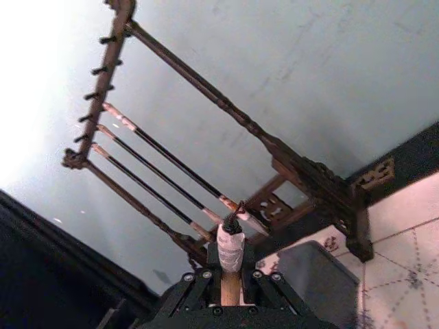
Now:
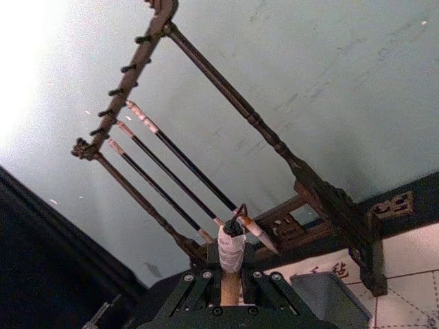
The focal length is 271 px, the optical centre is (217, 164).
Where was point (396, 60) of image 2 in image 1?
[356, 30]
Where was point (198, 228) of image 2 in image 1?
[190, 222]
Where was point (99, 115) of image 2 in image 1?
[80, 121]
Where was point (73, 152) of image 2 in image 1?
[62, 163]
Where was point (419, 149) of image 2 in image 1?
[394, 115]
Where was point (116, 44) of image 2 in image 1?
[93, 54]
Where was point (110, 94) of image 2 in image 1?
[86, 98]
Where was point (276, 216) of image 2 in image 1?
[261, 198]
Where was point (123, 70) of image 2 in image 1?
[94, 72]
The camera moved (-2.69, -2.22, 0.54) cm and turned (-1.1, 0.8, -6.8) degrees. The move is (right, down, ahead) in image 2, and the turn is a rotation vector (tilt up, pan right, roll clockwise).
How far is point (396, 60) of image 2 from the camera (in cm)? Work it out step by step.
Same point in image 1: (356, 30)
Lens distortion: small
Without the rotation = (356, 30) rotated by (1.1, -0.8, 6.8) degrees = (368, 42)
Shift in x = 368 − 396 = -28 px
Pixels from centre = 368 − 217 = 151 px
Depth = (focal length × move right − pixels from centre × move ahead) ÷ shift = (271 × (-2.69) − 151 × 0.54) ÷ (-28) = (-728.99 − 81.54) ÷ (-28) = -810.53 ÷ (-28) = 28.9 cm
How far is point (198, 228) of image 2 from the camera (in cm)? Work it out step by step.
Same point in image 1: (190, 222)
Lens distortion: small
Without the rotation = (190, 222) rotated by (1.1, -0.8, 6.8) degrees = (180, 213)
Shift in x = 180 − 198 = -18 px
Pixels from centre = 180 − 217 = -37 px
Depth = (focal length × move right − pixels from centre × move ahead) ÷ shift = (271 × (-2.69) − (-37) × 0.54) ÷ (-18) = (-728.99 − (-19.98)) ÷ (-18) = -709.01 ÷ (-18) = 39.4 cm
